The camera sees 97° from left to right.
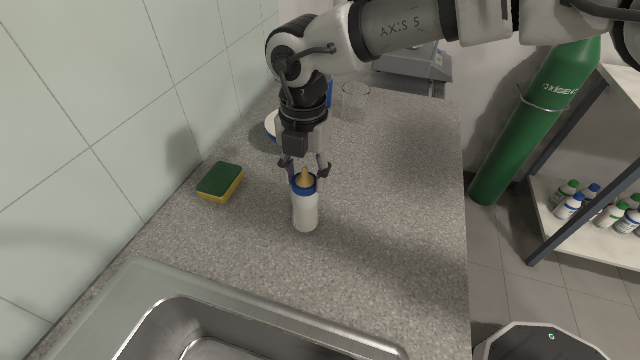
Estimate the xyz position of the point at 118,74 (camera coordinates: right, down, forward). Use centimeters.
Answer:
(-31.7, -16.6, 45.0)

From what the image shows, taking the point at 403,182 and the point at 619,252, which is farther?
the point at 619,252

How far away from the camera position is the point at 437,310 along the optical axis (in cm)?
47.4

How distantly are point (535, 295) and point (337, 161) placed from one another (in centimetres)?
139.4

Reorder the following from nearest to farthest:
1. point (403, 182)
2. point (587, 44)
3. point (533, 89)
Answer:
point (403, 182) → point (587, 44) → point (533, 89)

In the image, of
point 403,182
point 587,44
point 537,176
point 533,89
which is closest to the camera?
point 403,182

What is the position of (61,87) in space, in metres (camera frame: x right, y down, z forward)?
(-0.342, -0.123, 0.378)

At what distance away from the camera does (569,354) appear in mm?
1019

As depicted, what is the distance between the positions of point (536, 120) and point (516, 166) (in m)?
0.29

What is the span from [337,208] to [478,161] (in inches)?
63.36

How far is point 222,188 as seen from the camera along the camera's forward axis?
0.61 meters

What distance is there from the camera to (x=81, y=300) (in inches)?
18.52

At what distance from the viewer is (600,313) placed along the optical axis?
1.37m

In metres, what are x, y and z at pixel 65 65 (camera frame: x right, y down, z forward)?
(-0.336, -0.151, 0.377)

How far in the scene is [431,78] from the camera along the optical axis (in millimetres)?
1146

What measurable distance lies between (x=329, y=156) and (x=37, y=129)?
1.752 feet

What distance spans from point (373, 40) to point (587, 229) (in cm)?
182.6

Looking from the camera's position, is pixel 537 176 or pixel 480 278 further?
pixel 537 176

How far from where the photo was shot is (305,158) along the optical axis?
72.6 cm

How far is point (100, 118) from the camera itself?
439 mm

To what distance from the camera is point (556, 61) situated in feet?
3.95

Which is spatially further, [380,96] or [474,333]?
[474,333]

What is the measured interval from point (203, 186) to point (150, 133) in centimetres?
14.3
